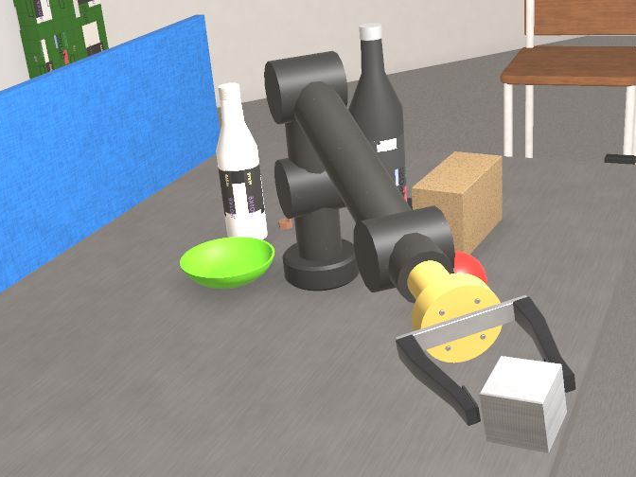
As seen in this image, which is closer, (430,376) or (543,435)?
(543,435)

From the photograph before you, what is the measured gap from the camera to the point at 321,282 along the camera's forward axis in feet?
3.888

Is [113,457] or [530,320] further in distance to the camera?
[113,457]

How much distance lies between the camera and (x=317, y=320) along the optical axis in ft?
3.686

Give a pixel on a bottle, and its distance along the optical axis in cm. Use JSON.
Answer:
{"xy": [238, 169], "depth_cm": 130.3}

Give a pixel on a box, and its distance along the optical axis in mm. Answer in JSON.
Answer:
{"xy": [464, 196], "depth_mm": 1204}

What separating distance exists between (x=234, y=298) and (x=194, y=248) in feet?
0.384

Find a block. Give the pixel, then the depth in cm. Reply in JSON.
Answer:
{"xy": [523, 403], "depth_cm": 68.4}

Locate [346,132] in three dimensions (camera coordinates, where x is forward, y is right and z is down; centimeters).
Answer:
(104.1, 3.3, -12.1)

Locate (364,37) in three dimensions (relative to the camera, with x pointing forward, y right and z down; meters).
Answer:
(1.226, 0.062, -0.268)

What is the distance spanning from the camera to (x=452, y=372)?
0.994 m

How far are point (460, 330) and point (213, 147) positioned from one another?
109.6 cm

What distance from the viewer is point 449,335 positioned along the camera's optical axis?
821 millimetres

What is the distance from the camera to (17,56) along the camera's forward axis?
270.9 cm

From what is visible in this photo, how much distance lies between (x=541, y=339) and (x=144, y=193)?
1.012 metres

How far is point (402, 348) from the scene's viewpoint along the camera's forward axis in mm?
797

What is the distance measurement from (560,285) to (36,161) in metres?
0.781

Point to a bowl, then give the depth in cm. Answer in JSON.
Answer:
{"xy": [227, 261], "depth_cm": 128.3}

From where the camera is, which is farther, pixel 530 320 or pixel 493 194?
pixel 493 194

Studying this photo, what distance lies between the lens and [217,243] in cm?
128.9

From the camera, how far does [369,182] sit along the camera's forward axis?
0.993m
